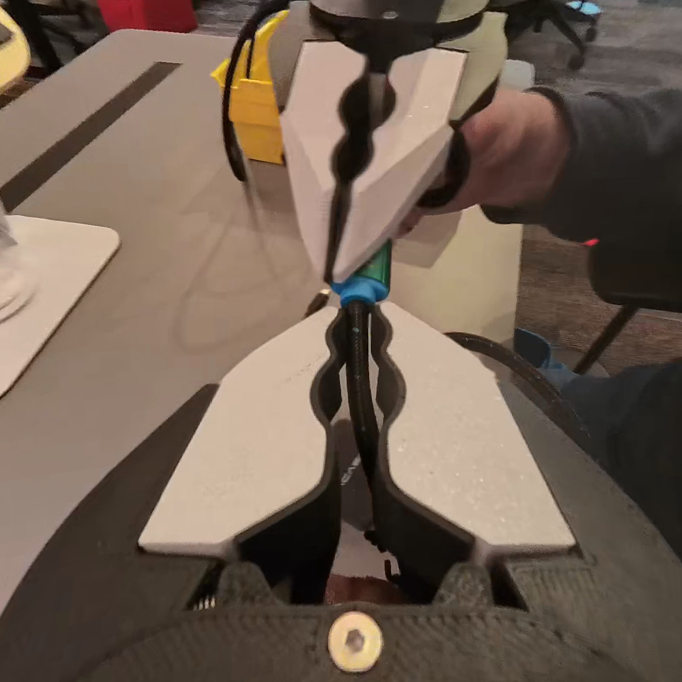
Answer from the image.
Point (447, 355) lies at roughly 10 centimetres from the camera.
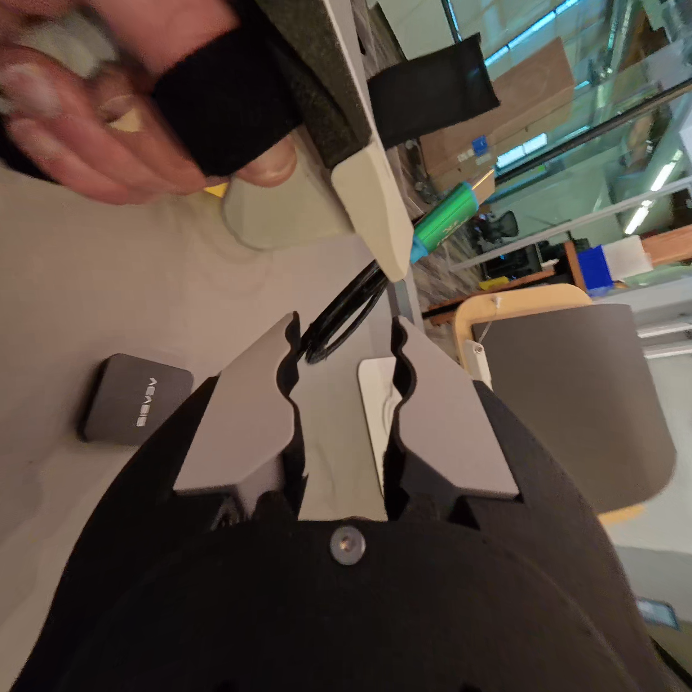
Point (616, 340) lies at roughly 46 centimetres from the camera.
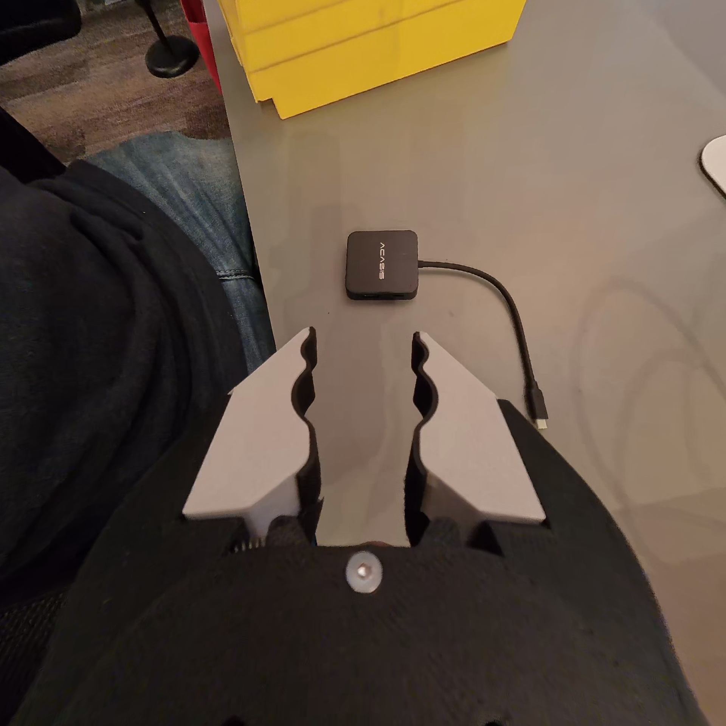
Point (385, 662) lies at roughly 4 centimetres from the camera.
